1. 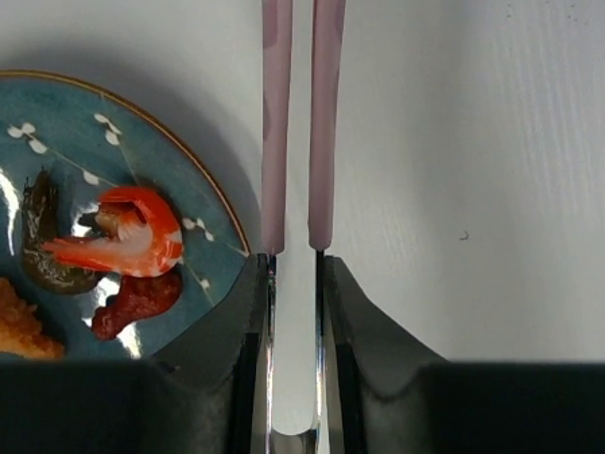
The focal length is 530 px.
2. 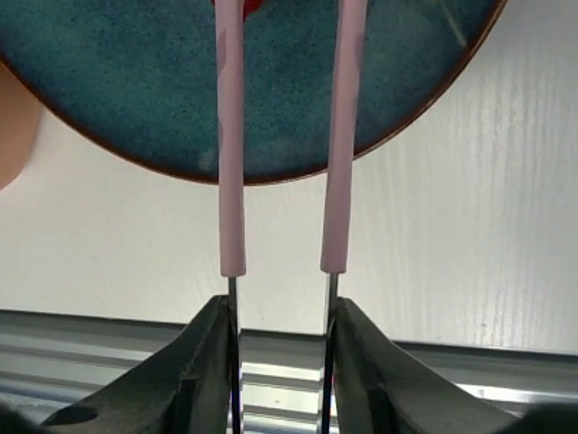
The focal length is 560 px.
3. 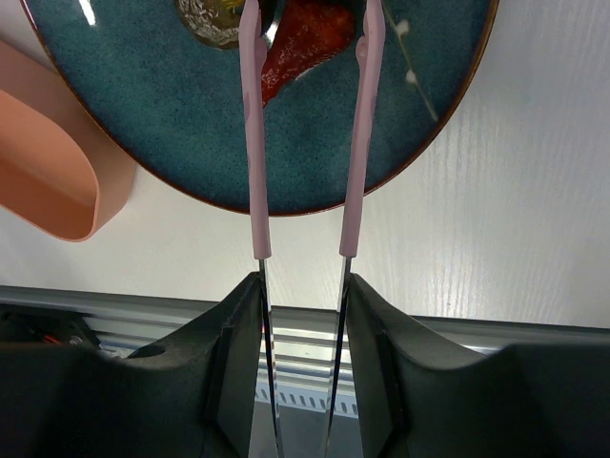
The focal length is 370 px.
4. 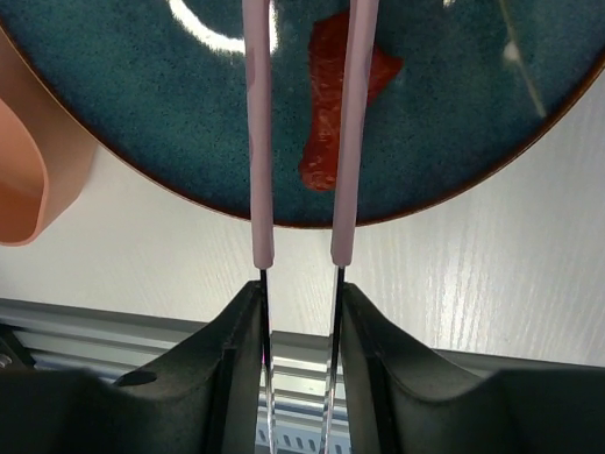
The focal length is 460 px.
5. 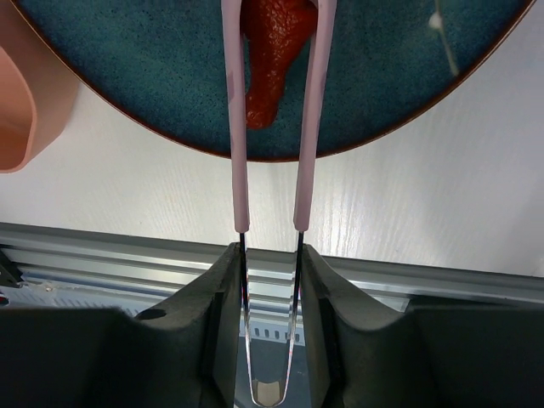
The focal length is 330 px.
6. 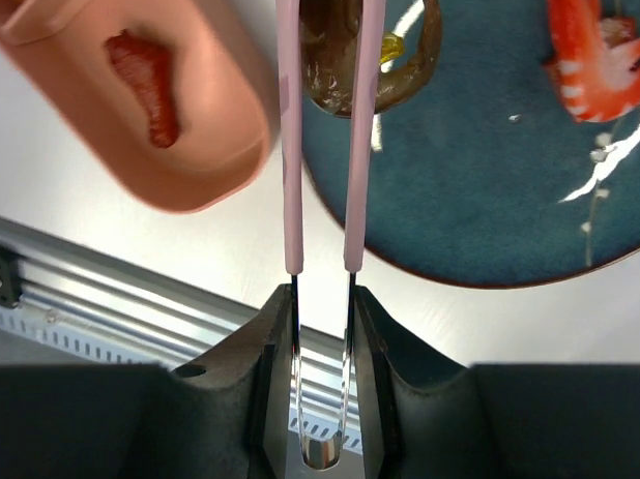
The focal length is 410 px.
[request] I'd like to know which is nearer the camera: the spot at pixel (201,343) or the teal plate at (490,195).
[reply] teal plate at (490,195)
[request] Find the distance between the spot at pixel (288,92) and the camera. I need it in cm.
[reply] 11.4
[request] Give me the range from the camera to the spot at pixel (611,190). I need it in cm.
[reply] 21.1
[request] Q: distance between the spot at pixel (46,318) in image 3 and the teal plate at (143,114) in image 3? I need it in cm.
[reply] 34.6
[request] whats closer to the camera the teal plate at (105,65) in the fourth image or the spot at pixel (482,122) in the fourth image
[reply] spot at pixel (482,122) in the fourth image
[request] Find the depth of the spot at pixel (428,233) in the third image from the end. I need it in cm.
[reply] 21.3
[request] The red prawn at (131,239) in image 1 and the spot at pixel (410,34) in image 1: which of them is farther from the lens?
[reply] red prawn at (131,239) in image 1
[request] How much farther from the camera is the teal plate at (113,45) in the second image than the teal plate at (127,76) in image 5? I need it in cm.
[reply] 6.4
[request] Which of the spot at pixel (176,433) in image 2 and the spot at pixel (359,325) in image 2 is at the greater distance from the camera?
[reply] spot at pixel (359,325) in image 2
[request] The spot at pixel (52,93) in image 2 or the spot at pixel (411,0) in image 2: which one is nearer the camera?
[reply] spot at pixel (411,0) in image 2
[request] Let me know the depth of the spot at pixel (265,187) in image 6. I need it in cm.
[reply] 26.6
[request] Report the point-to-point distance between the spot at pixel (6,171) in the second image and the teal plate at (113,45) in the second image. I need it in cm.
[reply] 8.9
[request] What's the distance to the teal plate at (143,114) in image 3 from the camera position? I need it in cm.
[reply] 21.1
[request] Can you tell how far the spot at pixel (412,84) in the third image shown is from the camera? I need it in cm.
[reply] 16.1
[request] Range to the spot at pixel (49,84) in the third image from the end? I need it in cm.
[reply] 18.1
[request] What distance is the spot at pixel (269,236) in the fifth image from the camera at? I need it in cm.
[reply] 26.1
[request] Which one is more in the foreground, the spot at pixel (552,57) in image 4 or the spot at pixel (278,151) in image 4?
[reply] spot at pixel (552,57) in image 4
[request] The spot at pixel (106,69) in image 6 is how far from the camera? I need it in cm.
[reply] 23.3
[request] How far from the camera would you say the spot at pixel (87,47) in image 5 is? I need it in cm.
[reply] 15.5
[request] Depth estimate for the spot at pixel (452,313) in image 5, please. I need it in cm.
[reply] 3.4
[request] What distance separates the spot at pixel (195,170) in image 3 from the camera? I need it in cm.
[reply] 21.9
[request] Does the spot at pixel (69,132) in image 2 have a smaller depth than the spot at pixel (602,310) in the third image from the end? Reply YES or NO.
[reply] NO.
